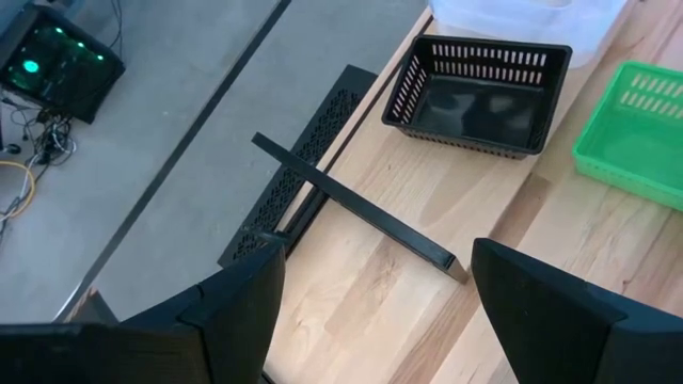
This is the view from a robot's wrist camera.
Would pulling the black basket at column 475, row 95 to the left bring it closer to the centre of the photo? -> yes
For someone being photographed and looking back at this camera, is the green basket at column 630, row 143 on their right or left? -> left
